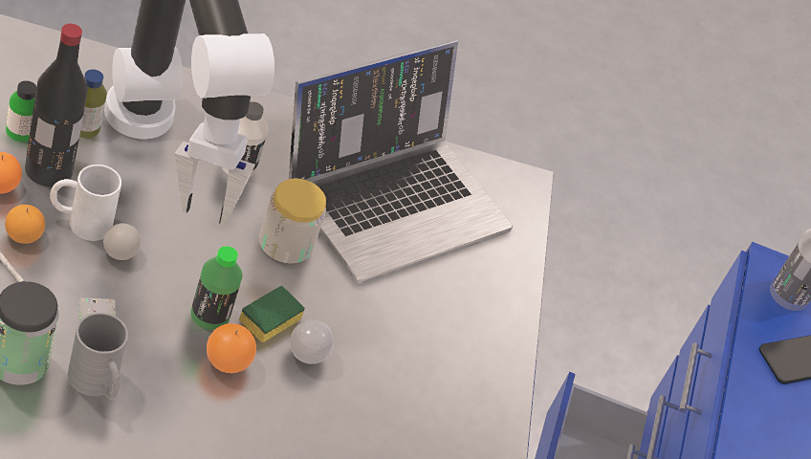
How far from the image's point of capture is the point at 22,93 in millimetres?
2723

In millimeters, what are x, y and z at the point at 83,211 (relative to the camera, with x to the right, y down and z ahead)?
(-491, -27, 2646)

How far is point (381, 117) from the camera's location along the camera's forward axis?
9.527ft

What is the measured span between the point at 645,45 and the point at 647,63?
7.0cm

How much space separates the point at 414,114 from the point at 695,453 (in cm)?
74.3

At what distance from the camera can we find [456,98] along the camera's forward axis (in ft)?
13.610

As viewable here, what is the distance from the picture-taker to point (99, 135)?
2842 mm

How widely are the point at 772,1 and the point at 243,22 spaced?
8.633 ft

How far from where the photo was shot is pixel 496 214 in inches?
115.97

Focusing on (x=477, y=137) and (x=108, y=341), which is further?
(x=477, y=137)

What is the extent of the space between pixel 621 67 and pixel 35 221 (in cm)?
212.7

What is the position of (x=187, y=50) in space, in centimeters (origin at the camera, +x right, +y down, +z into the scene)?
(-50.4, -41.5, 401.5)

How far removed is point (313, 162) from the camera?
286.0cm

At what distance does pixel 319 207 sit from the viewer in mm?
2706

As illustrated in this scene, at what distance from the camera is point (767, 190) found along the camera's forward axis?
422.5cm

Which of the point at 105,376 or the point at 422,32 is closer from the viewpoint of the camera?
the point at 105,376

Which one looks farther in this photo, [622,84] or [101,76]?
[622,84]
